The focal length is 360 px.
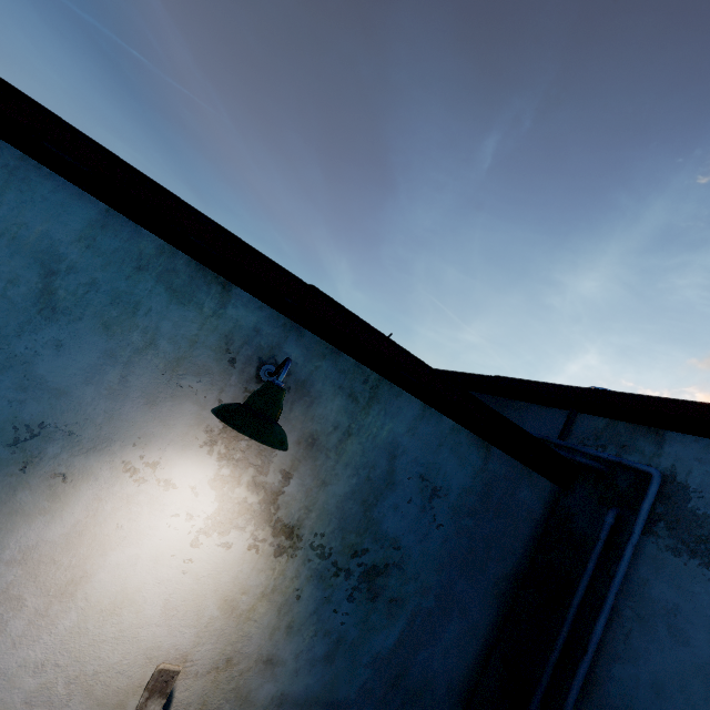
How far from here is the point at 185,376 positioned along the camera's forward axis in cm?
225

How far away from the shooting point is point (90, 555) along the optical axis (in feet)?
6.91

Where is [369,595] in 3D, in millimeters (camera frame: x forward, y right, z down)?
(2760, 116, 1867)

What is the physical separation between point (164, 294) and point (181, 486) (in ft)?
4.00

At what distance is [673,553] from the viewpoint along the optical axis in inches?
100

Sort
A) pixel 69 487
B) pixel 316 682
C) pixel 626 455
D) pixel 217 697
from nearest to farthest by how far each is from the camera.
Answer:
pixel 69 487
pixel 217 697
pixel 316 682
pixel 626 455

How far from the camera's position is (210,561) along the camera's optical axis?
234cm

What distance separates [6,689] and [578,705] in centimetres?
366

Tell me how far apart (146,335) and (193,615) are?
6.03 ft

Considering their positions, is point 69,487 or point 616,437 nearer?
point 69,487

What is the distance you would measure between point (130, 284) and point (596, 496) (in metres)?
4.01

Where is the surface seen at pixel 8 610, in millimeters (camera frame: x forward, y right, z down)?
(1982, -1936, 1428)

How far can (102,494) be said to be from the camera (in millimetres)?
2119

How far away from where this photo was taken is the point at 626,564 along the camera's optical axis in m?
2.64

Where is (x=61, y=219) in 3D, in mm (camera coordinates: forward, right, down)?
(2004, -1656, -767)

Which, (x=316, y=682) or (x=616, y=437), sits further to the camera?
(x=616, y=437)

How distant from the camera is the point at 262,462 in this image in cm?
244

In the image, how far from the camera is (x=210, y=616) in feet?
7.73

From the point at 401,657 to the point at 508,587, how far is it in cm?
114

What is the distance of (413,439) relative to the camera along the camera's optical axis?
2846mm

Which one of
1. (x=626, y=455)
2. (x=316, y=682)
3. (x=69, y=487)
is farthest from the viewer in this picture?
(x=626, y=455)

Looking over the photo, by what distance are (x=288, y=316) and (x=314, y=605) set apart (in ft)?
6.92

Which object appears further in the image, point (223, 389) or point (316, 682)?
point (316, 682)
